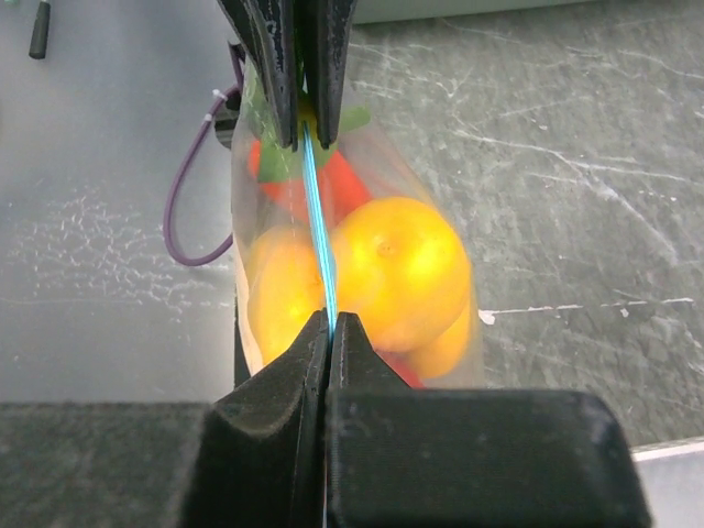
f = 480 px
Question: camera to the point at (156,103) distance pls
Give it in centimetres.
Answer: 56.6 centimetres

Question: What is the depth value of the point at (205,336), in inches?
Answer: 18.9 inches

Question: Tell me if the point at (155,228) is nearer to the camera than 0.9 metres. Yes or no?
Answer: yes

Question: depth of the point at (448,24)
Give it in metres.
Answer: 0.550 metres

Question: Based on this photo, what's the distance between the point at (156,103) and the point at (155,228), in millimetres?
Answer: 159 millimetres

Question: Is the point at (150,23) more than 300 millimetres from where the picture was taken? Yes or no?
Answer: yes

